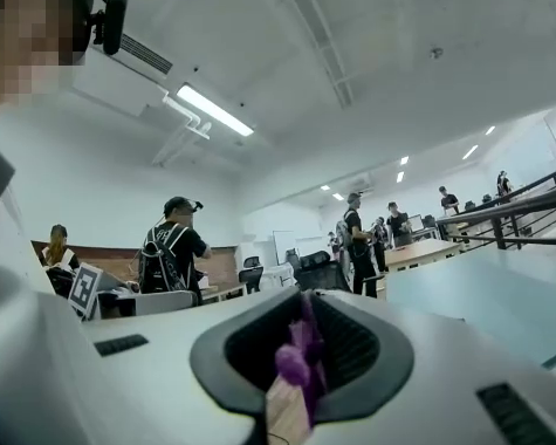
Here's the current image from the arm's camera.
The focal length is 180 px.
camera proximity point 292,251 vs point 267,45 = Point 267,45
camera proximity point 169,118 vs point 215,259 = Point 169,118
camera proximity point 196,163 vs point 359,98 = Point 359,98
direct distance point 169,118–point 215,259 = 2.67 m
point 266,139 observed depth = 3.21 m
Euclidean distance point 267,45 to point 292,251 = 4.96 m
